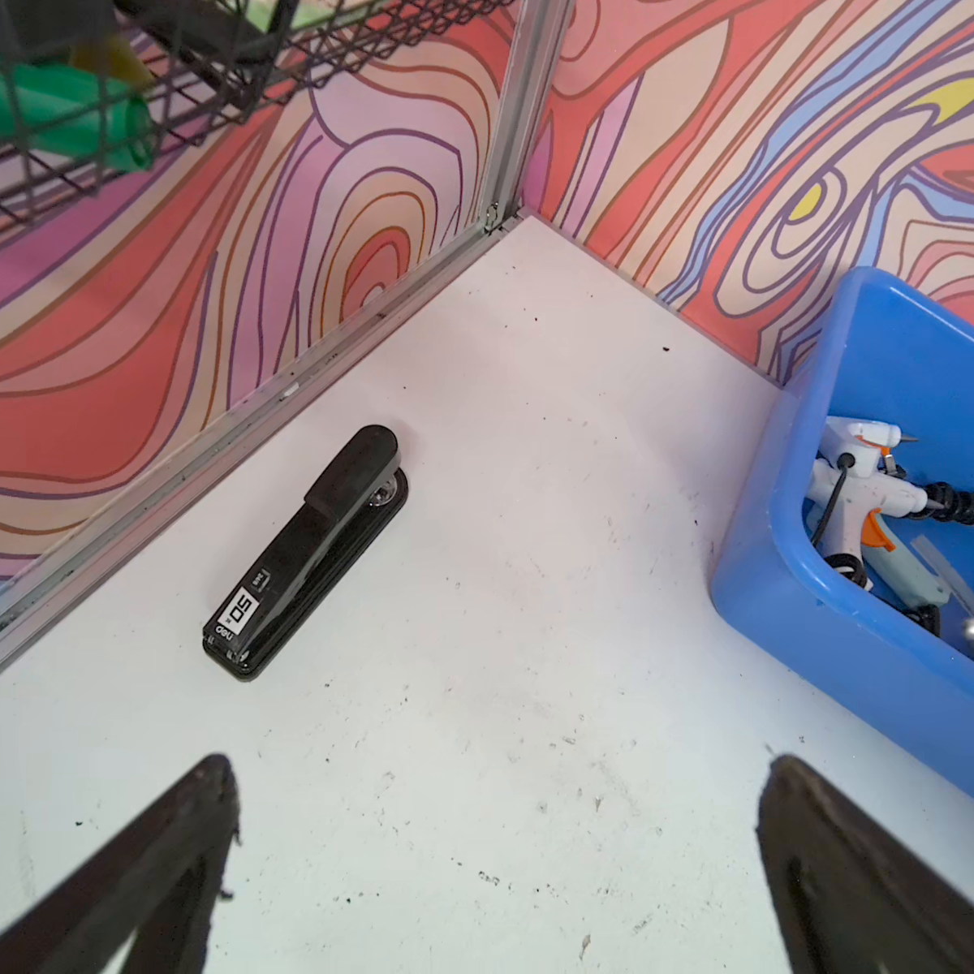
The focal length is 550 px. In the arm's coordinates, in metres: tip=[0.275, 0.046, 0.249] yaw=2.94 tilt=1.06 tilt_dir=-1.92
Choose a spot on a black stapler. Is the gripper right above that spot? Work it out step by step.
Black stapler: at (304, 557)
Spot straight below the gripper: (381, 829)
Error right in the picture: about -0.058 m
Error up in the picture: about 0.119 m
Picture right, in the arm's axes = (cos(yaw), sin(yaw)) = (cos(2.94), sin(2.94)) = (-0.980, 0.200)
Picture up, in the arm's axes = (-sin(yaw), cos(yaw)) = (-0.200, -0.980)
Move = error right * picture right + error up * picture up = -0.058 * (-0.980, 0.200) + 0.119 * (-0.200, -0.980) = (0.033, -0.128) m
New position = tip + move = (0.275, 0.046) + (0.033, -0.128) = (0.308, -0.082) m
Length of the move = sqrt(0.033^2 + (-0.128)^2) = 0.132 m
Lined up (within 0.02 m)? 0.132 >= 0.02, so no
